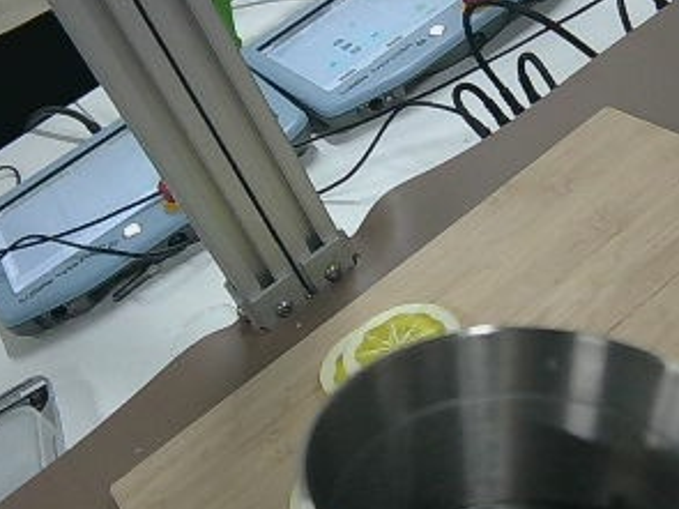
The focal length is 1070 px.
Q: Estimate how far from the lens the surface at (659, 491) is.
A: Looking through the camera, the surface at (659, 491) is about 18.6 centimetres away.
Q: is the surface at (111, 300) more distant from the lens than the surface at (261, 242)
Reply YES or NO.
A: YES
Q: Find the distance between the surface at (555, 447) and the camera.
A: Measured from the camera, the surface at (555, 447) is 19.9 centimetres away.
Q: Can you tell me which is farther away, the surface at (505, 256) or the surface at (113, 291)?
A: Looking at the surface at (505, 256) and the surface at (113, 291), the one further back is the surface at (113, 291).
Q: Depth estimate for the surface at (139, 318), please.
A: The surface at (139, 318) appears at a camera distance of 84.5 centimetres.
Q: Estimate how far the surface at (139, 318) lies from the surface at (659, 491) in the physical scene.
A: The Euclidean distance from the surface at (659, 491) to the surface at (139, 318) measures 69.1 centimetres.
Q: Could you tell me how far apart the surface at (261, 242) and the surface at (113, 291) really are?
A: The 3D distance between the surface at (261, 242) and the surface at (113, 291) comes to 35.4 centimetres.
